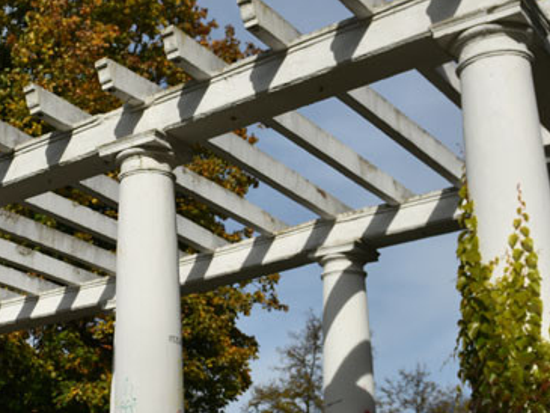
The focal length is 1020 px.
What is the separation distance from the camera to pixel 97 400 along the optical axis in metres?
23.6

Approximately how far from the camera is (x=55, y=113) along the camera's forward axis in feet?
45.1

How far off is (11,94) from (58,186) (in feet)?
42.0

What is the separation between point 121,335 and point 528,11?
18.9 ft

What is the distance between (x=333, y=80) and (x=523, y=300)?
12.5 ft

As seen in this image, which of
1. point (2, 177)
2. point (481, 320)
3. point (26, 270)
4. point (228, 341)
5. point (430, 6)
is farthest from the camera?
point (228, 341)

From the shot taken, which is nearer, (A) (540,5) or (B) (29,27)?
(A) (540,5)

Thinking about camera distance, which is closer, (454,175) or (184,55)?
(184,55)

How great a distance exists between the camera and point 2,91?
26.8 m

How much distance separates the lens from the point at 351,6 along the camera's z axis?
11.5m

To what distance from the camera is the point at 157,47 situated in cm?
2854

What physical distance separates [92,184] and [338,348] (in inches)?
178

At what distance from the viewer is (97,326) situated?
24.4 meters

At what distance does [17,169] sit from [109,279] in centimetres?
481

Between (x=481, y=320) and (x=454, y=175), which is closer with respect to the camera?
(x=481, y=320)

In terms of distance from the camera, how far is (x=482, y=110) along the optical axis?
10.7m

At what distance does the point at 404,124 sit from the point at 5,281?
903 cm

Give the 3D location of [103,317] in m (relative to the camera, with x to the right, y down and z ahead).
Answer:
(-4.27, 2.75, 24.98)

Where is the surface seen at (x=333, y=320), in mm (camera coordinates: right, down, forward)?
(879, 1764, 15952)

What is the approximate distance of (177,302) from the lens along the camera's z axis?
12761 mm

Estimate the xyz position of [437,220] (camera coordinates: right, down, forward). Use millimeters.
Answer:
(2289, 231, 15281)

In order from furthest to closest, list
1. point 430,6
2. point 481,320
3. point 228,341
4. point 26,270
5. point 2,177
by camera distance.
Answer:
point 228,341 > point 26,270 > point 2,177 > point 430,6 > point 481,320

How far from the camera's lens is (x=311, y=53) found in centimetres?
1210
